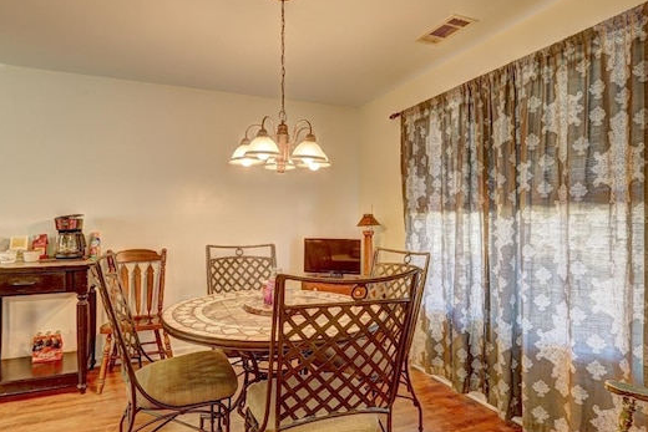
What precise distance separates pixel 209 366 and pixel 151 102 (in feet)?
8.33

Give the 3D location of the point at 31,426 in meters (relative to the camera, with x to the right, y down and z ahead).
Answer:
(-1.78, 1.28, 2.20)

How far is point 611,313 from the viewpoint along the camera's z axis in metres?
1.95

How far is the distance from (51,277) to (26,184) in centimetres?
94

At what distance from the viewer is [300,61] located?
304cm

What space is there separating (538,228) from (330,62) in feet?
6.29

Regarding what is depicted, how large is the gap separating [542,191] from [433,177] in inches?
37.2

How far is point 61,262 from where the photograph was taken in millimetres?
2726

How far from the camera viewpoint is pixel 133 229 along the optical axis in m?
3.34

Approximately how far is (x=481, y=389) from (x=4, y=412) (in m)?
3.16

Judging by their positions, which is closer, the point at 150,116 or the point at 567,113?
the point at 567,113

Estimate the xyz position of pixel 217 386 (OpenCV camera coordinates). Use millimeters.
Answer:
(-509, 811, 1784)

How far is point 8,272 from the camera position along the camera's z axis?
2462mm

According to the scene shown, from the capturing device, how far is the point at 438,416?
2.52m

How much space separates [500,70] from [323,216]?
2.18 m

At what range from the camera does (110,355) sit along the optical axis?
283 centimetres

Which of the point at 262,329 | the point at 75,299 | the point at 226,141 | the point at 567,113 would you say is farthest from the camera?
the point at 226,141

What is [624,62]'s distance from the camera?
6.25 ft

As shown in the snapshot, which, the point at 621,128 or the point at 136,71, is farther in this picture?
the point at 136,71

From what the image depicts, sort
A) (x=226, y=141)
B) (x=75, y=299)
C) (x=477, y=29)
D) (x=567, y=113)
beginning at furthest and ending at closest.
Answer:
(x=226, y=141)
(x=75, y=299)
(x=477, y=29)
(x=567, y=113)

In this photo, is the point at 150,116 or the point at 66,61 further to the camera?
the point at 150,116

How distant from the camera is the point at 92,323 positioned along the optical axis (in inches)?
124

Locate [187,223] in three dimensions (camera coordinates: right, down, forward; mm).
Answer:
(-1294, 72, 3547)
